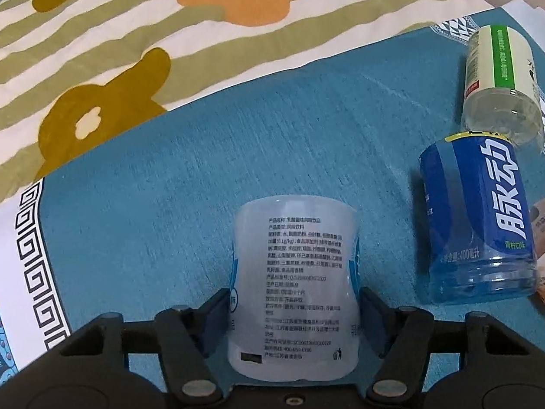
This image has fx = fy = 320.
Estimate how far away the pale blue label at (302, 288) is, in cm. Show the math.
Actual span ≈ 5.0 cm
Edge pixels: (230, 288), (357, 288)
Span in the image = 357 - 230 = 127 px
Distance from the camera = focal length · actual span / span in the image = 320 · 5.0 / 127 = 12.6 cm
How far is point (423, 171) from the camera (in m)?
0.168
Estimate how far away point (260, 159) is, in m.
0.196
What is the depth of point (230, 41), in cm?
44.1
